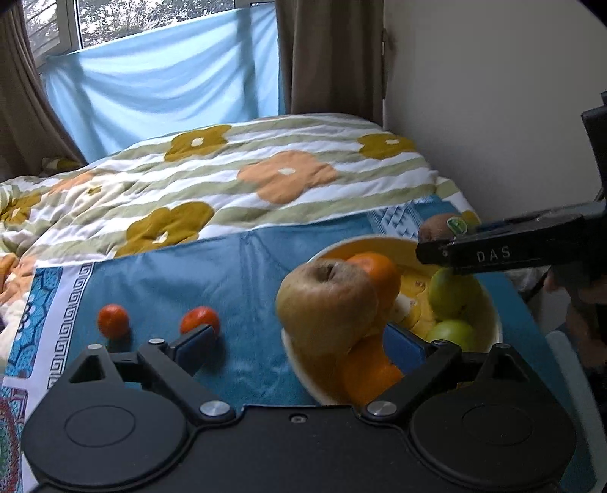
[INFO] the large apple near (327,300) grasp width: 6.8 centimetres
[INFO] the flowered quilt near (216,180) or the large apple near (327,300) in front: the large apple
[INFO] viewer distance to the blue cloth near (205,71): 114.9 centimetres
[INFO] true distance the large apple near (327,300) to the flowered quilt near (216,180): 72.5 centimetres
